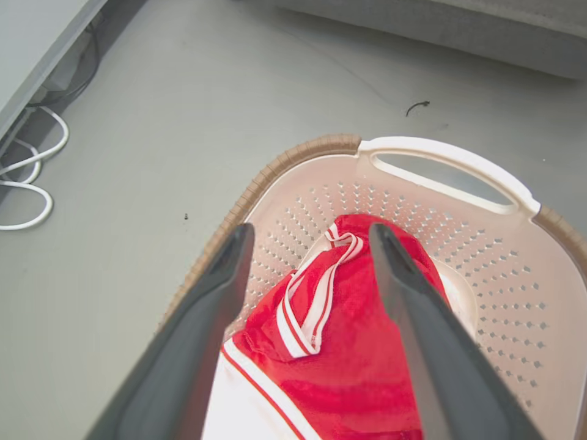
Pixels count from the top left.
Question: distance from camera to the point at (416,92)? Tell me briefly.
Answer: Estimated at 0.371 m.

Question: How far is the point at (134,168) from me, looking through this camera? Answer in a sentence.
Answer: It's roughly 0.447 m from the lens.

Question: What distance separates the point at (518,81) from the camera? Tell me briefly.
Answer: 0.338 m, roughly.

